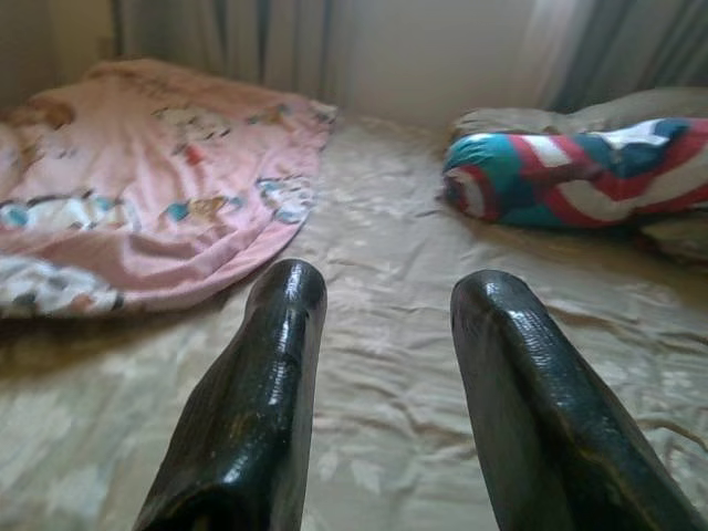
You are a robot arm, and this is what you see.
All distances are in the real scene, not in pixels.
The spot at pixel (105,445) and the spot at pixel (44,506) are 0.064 meters apart.
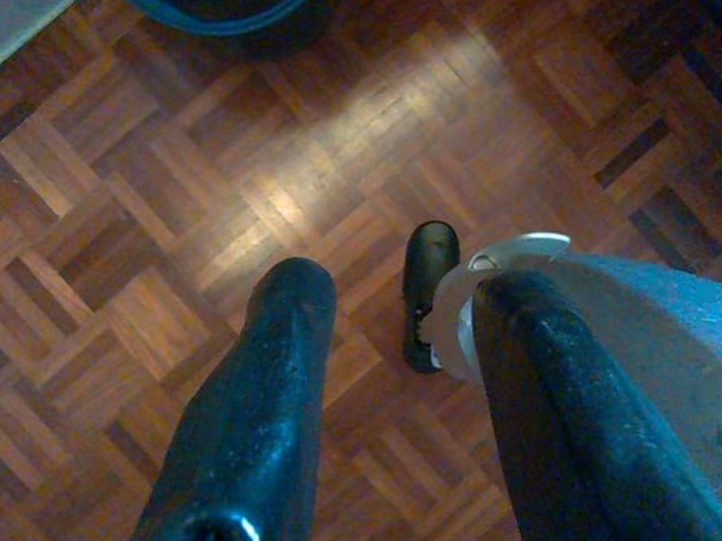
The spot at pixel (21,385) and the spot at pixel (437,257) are 0.575 meters apart.
